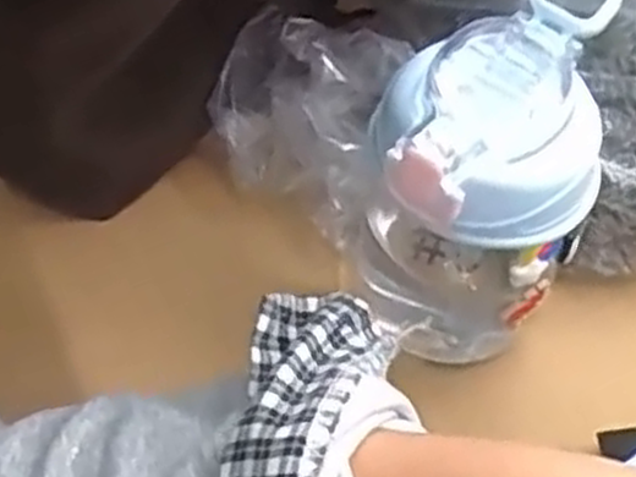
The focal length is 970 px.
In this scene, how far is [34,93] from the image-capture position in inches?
14.51

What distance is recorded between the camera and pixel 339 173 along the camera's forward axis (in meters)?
0.430

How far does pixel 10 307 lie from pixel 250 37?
0.557 ft

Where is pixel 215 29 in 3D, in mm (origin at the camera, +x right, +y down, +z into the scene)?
(-44, -90, 416)

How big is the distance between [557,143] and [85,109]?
0.587ft

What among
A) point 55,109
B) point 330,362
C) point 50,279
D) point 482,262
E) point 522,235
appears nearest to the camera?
point 330,362

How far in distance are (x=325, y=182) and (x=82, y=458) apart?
17.6 centimetres

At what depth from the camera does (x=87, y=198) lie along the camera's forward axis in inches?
17.03

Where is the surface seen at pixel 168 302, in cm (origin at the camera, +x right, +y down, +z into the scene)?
(-7.2, 3.1, 47.2)

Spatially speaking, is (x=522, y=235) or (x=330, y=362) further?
(x=522, y=235)

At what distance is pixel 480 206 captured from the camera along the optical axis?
317mm

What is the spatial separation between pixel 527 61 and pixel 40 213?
0.239 metres

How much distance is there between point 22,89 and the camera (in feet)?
1.221

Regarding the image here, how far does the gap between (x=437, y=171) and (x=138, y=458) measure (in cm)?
12.7

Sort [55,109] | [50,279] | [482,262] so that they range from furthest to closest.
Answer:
[50,279] → [482,262] → [55,109]

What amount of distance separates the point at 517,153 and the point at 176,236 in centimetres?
19.6

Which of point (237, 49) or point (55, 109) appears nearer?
point (55, 109)

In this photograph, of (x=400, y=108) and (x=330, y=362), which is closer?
(x=330, y=362)

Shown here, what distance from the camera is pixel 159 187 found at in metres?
0.456

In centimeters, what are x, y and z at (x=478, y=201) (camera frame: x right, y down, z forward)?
(5.3, -1.2, 31.6)

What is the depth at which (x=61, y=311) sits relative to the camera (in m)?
0.470

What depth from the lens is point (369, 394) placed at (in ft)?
0.927

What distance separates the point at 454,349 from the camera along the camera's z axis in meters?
0.415
